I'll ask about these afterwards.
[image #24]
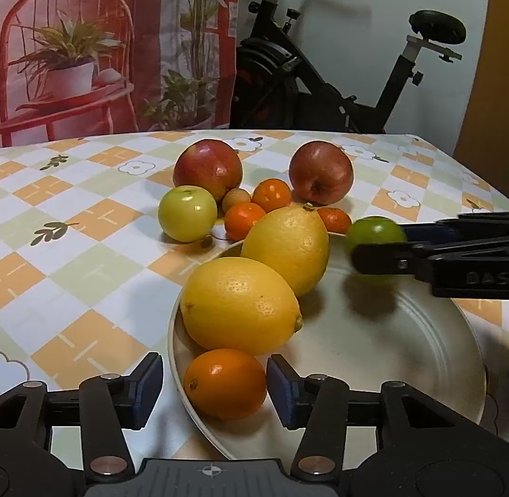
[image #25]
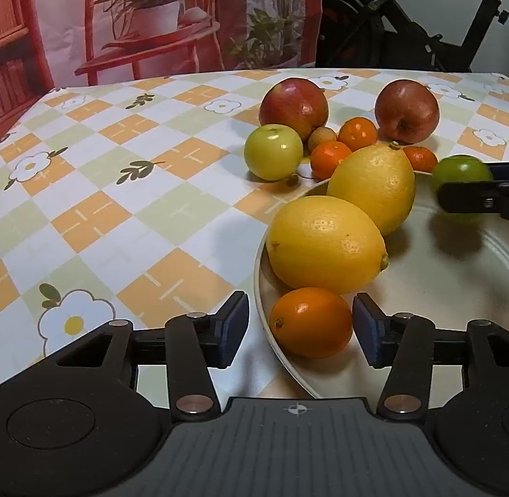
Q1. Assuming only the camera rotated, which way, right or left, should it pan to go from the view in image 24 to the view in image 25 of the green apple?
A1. left

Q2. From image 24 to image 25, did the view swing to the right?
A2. no

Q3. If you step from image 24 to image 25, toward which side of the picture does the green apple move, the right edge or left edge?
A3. right edge

